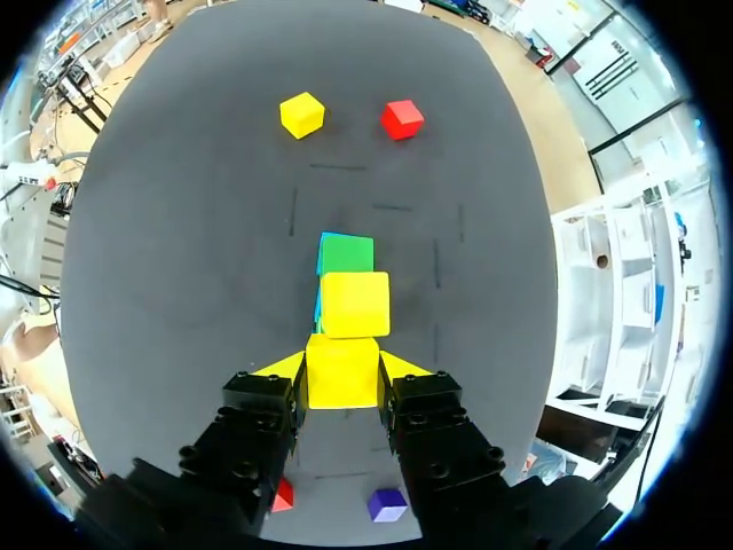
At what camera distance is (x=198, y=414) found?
0.521 ft

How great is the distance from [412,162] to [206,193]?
0.662ft

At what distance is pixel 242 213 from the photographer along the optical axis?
18.9 centimetres

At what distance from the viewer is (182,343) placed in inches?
6.53

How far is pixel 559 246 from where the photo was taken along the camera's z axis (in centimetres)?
105.4

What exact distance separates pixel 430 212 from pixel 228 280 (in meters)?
0.191

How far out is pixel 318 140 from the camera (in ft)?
0.688

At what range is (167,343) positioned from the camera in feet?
0.534

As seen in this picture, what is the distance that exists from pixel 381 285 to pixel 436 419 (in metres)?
0.064

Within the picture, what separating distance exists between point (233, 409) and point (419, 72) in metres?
0.397

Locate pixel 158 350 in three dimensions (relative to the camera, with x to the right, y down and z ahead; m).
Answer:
(-0.176, 0.076, 0.159)

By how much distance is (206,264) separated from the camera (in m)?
0.179

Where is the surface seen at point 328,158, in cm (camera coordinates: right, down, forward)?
(-2.1, -10.1, 20.9)

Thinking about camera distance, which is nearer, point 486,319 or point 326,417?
point 326,417

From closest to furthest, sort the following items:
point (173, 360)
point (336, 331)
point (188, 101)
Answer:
point (336, 331)
point (173, 360)
point (188, 101)

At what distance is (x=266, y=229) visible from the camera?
191mm

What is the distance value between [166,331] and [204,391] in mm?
63

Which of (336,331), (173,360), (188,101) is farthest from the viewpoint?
(188,101)

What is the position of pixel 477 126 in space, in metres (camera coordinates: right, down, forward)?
(0.168, -0.188, 0.251)

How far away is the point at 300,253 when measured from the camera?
194 mm

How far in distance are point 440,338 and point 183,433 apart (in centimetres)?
27.1

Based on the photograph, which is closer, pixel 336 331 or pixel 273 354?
pixel 336 331

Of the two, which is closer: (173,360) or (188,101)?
(173,360)
